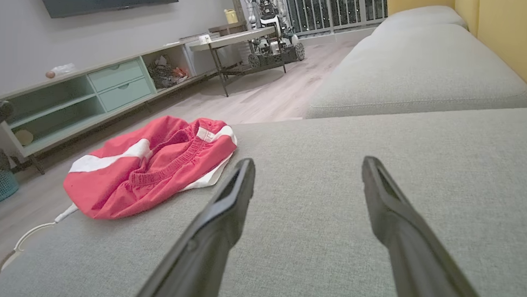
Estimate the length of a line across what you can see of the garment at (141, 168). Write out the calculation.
Actual size ≈ 28.3 cm
Opposite edges: (69, 196), (233, 133)
Size in the image = √((233 − 69)² + (196 − 133)²) = 176 px
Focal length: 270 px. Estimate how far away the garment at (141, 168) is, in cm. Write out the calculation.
Depth = focal length × actual size / size in the image = 270 × 28.3 / 176 = 43.4 cm
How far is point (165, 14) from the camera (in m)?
2.749
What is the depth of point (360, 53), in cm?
108.7
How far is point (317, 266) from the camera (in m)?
0.241
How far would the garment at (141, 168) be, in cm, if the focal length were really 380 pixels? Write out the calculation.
Depth = focal length × actual size / size in the image = 380 × 28.3 / 176 = 61.1 cm
